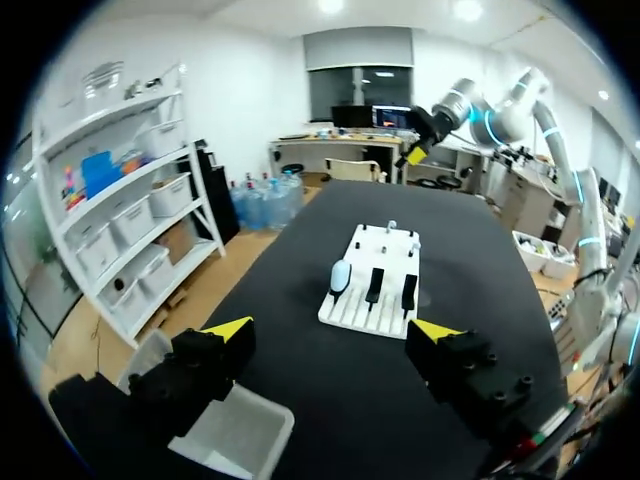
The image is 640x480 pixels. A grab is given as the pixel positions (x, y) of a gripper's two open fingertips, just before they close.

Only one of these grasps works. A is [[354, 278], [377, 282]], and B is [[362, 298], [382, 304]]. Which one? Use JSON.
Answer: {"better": "B", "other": "finger_hits_object"}

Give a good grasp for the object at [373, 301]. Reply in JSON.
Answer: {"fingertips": [[362, 293], [385, 297]]}

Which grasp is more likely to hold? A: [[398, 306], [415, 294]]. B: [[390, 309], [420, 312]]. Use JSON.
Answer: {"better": "B", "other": "finger_hits_object"}

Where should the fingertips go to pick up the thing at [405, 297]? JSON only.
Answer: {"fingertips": [[395, 298], [419, 302]]}

